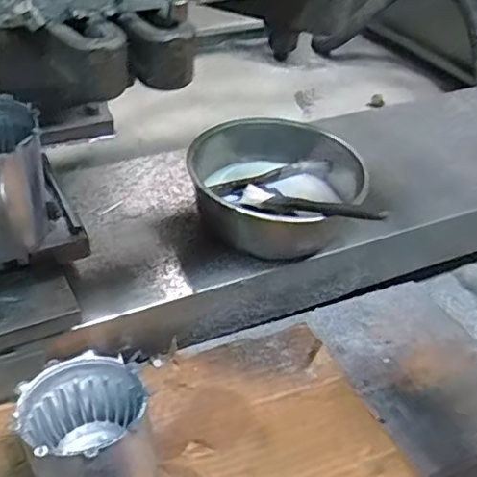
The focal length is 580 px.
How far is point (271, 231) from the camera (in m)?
0.596
